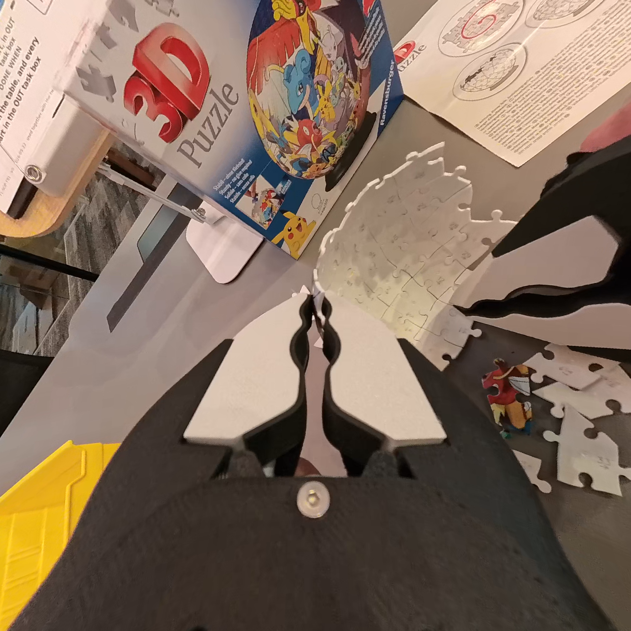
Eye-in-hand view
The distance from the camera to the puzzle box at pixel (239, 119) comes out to 176 millimetres.
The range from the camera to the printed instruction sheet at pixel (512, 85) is 206 millimetres.
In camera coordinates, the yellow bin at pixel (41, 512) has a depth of 318 millimetres.
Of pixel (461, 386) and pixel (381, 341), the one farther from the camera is pixel (461, 386).
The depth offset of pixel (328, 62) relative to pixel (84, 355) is -312 millimetres.
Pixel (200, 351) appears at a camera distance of 326 millimetres.
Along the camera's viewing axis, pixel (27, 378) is 824 millimetres out.
